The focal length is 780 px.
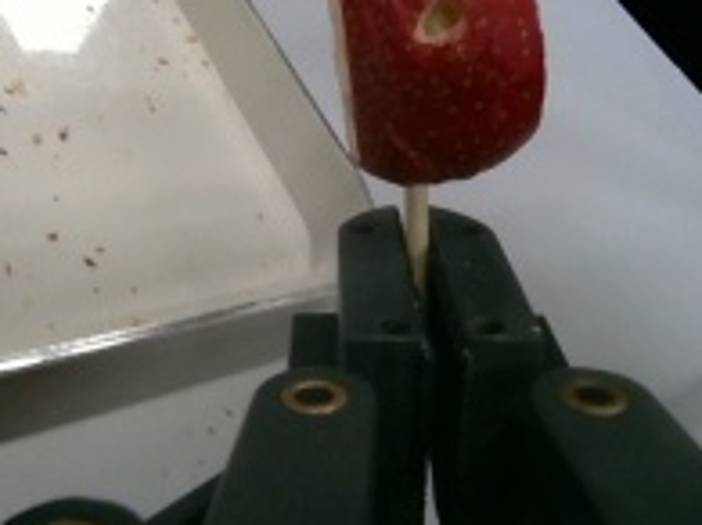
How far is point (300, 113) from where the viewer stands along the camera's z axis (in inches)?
7.85

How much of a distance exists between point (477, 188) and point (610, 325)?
0.060m

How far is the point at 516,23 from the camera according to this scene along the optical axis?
0.075 meters

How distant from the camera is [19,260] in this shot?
0.146 m

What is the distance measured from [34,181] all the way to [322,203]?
6.8cm

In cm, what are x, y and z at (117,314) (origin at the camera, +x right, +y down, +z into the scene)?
(-4.6, 1.0, 15.1)

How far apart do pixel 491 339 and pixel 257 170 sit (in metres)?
0.133

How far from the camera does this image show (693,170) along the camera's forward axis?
370mm

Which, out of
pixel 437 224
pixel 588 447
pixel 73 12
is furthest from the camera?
pixel 73 12

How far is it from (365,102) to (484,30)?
0.045 ft

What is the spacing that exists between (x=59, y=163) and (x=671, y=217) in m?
0.251

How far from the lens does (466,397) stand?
7.5cm

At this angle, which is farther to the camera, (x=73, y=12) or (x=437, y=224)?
(x=73, y=12)

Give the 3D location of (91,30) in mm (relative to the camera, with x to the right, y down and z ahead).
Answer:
(-66, -59, 195)

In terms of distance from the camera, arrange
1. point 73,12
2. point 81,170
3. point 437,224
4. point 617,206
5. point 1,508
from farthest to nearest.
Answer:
1. point 617,206
2. point 73,12
3. point 81,170
4. point 1,508
5. point 437,224

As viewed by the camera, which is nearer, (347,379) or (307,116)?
(347,379)

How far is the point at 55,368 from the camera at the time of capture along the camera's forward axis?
0.141m

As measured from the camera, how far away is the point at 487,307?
80 mm

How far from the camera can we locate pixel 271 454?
0.207 feet

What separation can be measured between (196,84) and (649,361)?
16.3 centimetres

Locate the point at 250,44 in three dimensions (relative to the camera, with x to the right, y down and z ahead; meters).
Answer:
(-0.027, -0.059, 0.208)

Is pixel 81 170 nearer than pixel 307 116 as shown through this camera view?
Yes

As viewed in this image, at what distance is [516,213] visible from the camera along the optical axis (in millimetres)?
260
